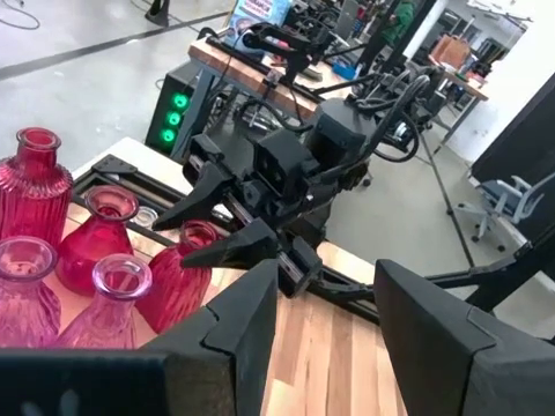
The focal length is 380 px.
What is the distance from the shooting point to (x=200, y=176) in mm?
362

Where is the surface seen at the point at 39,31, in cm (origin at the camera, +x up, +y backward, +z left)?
(129.9, -284.1, 174.5)

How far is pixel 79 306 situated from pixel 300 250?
0.212 metres

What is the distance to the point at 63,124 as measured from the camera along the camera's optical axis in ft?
7.161

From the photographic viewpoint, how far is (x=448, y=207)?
13.312ft

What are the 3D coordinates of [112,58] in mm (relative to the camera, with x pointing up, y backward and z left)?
(1193, -3050, 1308)

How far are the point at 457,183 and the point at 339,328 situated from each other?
484.1cm

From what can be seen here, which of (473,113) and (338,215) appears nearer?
(338,215)

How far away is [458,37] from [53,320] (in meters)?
6.370

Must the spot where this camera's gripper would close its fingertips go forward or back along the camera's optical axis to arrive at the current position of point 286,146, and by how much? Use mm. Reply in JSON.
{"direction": "forward", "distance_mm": 229}

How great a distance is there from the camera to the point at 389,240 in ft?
9.784

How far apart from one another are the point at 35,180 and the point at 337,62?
2.203 m

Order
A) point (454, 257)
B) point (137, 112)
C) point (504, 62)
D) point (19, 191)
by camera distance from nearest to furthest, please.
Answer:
point (19, 191)
point (137, 112)
point (454, 257)
point (504, 62)

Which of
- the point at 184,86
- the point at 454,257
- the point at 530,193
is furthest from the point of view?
the point at 530,193

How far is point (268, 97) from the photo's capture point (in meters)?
1.639

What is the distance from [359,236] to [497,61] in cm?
425.4

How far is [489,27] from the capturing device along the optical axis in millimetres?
5274

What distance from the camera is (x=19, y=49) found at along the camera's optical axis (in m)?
2.541

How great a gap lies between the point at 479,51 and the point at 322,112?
6248 millimetres

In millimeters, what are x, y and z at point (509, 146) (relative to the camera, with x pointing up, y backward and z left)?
(768, -4476, -2877)

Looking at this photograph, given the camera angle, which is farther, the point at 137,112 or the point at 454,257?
the point at 454,257

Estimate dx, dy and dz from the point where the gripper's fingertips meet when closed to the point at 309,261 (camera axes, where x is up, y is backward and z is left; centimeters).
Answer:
(-2.7, -22.2, -1.3)

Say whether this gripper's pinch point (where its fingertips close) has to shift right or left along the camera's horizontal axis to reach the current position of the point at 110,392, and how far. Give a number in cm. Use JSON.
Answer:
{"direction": "left", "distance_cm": 3.2}

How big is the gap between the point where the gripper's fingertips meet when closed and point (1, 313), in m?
0.251

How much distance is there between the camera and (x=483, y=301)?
2.202ft

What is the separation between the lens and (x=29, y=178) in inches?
12.52

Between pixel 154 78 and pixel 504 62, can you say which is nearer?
pixel 154 78
